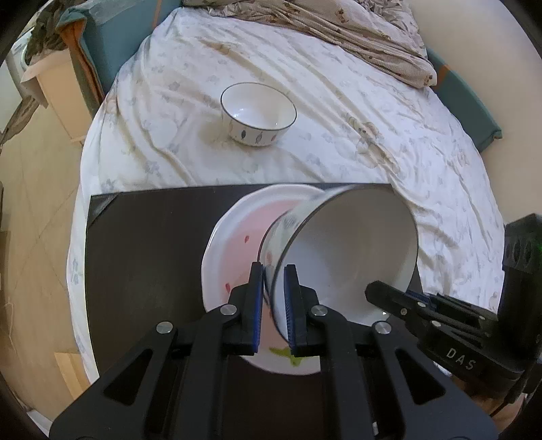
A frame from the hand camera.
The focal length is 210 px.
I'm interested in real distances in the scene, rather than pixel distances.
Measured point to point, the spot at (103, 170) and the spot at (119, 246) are 11.6 cm apart.
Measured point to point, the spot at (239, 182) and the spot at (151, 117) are 18.9 cm apart.
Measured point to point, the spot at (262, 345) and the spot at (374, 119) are 47.8 cm apart.
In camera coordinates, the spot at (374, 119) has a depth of 39.8 cm.
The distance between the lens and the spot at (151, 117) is 26.5 cm.
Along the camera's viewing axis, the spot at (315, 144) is 33.0 cm out.
